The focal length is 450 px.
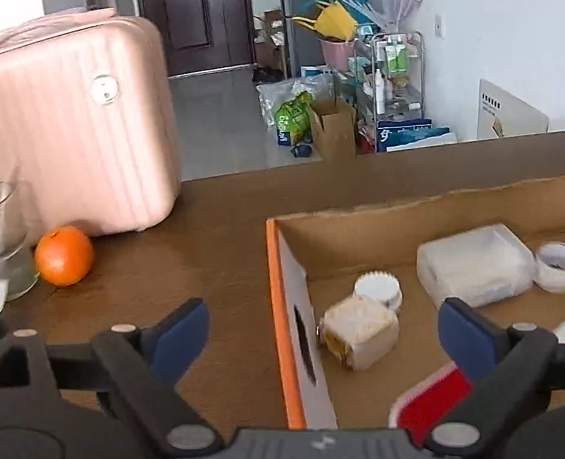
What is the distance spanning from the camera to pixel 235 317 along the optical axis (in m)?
0.38

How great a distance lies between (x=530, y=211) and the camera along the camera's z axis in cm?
37.9

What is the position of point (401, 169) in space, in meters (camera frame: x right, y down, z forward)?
(0.151, -0.076, 0.562)

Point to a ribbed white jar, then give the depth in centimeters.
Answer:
[378, 289], 35.6 centimeters

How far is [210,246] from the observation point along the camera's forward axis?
18.52 inches

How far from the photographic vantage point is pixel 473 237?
13.94 inches

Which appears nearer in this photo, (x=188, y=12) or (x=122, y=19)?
(x=122, y=19)

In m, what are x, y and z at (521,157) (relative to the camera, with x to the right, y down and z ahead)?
(0.328, -0.095, 0.556)

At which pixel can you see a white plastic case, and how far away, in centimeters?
(474, 268), 32.9 centimeters

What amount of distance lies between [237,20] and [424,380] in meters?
4.54

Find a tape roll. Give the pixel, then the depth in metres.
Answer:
(559, 265), 0.338 metres

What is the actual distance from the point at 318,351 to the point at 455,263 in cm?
12.6

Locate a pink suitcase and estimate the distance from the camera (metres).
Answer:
(50,129), 0.416 metres

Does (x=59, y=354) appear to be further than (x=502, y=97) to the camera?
No

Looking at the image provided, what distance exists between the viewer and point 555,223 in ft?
1.27

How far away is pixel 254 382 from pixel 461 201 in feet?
0.74

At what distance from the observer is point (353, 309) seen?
31.9cm

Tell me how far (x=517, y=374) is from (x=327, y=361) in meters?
0.25

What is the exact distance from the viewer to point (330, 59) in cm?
261.9

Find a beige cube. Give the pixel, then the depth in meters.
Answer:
[359,332], 0.301 meters

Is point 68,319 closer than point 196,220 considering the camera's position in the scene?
Yes

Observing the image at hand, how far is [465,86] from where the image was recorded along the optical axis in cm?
156.7

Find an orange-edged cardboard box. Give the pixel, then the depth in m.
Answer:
[275, 274], 0.303 m
